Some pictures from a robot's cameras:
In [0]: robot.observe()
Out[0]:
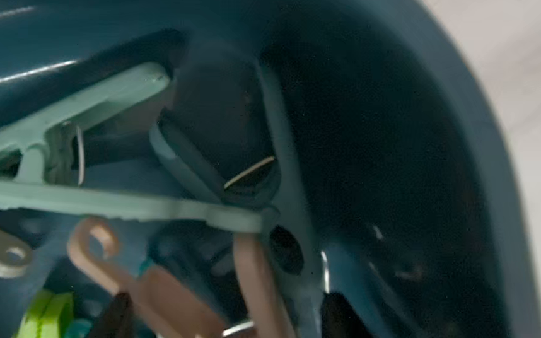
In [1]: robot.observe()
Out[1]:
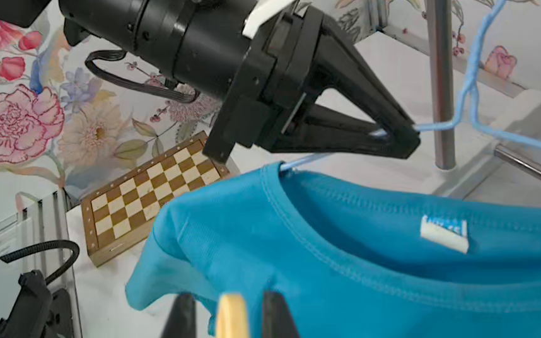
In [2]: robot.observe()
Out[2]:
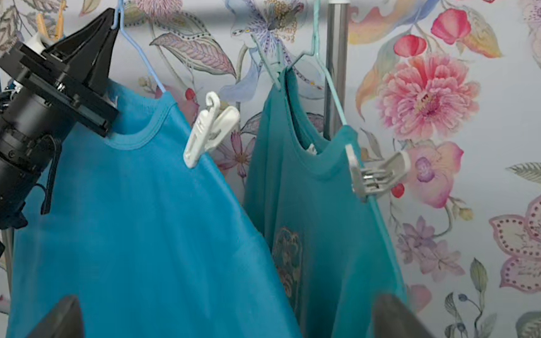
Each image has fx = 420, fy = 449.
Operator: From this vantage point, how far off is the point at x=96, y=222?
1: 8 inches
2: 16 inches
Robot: 2
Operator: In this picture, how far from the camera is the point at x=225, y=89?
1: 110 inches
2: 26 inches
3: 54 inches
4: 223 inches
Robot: 2
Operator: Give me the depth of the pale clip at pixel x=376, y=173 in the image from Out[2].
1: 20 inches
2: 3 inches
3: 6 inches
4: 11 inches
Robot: 4
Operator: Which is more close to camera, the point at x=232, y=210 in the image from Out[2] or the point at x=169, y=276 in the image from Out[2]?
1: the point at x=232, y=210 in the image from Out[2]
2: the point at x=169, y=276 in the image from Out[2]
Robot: 1
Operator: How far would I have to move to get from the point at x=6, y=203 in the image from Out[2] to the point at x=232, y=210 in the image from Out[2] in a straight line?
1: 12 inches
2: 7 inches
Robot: 2
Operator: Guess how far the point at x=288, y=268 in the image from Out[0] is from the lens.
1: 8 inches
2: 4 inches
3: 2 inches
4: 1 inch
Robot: 2
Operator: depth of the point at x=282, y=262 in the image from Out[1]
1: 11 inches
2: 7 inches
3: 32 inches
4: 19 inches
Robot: 1
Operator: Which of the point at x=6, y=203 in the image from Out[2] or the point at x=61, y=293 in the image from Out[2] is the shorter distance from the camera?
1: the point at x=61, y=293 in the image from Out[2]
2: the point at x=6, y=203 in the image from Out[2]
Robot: 2
